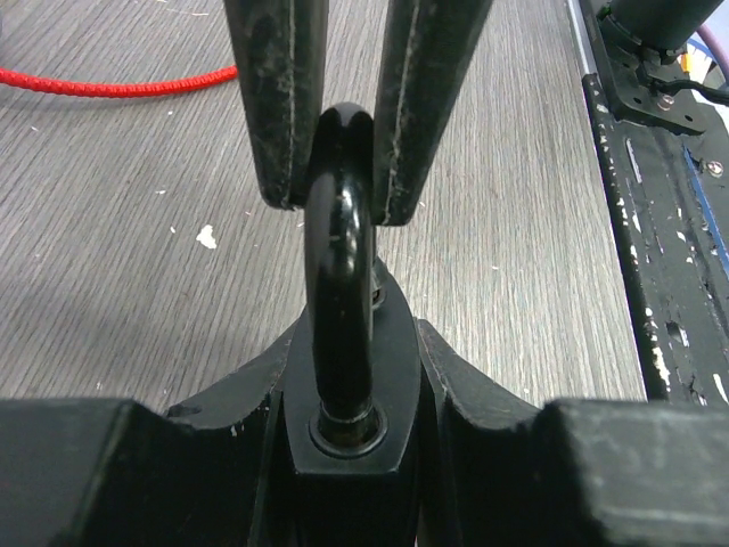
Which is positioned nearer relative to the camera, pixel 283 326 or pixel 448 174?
pixel 283 326

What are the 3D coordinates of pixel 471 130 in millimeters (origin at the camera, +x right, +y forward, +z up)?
(59, 246, 80)

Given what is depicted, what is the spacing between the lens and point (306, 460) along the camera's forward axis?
72 mm

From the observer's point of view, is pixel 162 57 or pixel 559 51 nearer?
pixel 162 57

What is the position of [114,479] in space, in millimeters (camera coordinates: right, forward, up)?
(-21, 37, -17)

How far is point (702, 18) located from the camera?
304mm

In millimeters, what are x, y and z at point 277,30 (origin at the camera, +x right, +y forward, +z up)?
(-9, 44, 24)

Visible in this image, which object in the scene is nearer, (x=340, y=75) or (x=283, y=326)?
(x=283, y=326)

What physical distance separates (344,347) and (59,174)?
162 mm

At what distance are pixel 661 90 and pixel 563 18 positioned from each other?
0.10 m

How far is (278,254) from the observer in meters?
0.17

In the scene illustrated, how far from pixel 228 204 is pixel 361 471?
0.447 ft

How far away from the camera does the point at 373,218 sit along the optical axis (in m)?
0.06

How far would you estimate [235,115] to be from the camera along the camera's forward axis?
206 mm

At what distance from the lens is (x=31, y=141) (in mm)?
172

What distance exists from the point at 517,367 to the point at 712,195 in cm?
19.7

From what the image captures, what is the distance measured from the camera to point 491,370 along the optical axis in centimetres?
17.4

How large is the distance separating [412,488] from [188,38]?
0.24 meters

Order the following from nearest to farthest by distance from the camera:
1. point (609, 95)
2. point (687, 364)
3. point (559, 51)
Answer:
point (687, 364) → point (609, 95) → point (559, 51)

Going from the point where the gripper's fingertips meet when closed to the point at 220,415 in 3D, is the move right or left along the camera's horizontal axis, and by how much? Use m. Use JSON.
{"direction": "left", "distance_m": 0.020}

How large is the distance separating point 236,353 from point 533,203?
0.17 m

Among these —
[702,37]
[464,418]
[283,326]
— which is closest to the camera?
[464,418]

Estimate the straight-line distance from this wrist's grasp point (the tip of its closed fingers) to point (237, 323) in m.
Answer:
0.04

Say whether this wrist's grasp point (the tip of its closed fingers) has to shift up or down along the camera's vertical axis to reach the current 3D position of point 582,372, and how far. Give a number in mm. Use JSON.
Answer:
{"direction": "down", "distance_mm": 23}

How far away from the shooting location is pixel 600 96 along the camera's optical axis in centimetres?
30.2

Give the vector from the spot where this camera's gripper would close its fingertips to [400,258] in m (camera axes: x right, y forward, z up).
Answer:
(0.017, 0.040, 0.024)

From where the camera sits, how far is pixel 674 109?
0.30 metres
